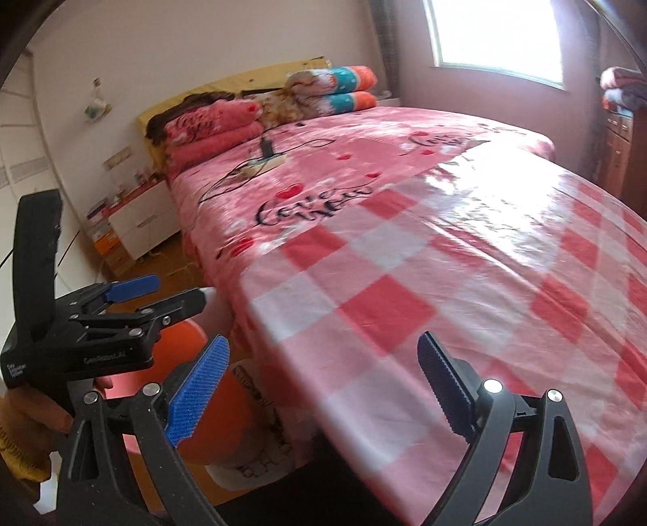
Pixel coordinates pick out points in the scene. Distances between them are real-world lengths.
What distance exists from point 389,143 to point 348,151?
0.156 meters

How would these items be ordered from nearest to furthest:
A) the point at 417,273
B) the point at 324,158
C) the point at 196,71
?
1. the point at 417,273
2. the point at 324,158
3. the point at 196,71

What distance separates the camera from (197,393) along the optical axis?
76 mm

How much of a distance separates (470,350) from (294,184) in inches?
24.93

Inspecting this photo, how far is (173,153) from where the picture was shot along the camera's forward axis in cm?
122.9

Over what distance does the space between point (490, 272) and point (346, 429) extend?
0.169m

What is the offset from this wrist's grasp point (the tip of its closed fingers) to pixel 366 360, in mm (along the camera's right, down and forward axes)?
(26, 25, 26)

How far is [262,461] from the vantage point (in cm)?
34.2

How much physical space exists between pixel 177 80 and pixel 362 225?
219.5 cm

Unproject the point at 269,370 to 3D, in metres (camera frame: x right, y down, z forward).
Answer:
(-0.068, 0.123, 0.276)

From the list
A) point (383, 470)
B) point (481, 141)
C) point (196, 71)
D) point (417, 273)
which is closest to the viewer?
point (383, 470)

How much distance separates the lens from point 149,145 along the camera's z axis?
4.423 feet

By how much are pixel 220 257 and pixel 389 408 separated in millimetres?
457

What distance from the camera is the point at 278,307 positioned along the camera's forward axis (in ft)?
0.675

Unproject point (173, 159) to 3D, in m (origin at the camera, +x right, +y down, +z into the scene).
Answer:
(-0.960, -0.679, 1.248)

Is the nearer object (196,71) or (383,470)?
(383,470)

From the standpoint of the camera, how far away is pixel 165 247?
1.548m

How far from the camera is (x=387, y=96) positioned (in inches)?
86.07

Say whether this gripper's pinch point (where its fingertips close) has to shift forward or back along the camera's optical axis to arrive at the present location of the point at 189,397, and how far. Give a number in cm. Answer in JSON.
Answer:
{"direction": "back", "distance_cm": 5.9}

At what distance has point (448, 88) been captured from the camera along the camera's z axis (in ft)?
6.228

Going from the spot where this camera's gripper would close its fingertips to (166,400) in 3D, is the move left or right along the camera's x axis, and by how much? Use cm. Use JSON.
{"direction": "left", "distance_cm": 5.4}

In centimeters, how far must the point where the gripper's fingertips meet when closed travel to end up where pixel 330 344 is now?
4.5

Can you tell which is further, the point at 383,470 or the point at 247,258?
the point at 247,258

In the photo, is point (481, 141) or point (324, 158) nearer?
point (481, 141)

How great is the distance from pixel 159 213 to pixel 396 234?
1.745 meters

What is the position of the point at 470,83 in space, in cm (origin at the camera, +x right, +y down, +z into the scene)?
(146.8, -186.4, 167.1)

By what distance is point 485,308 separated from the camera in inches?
6.29
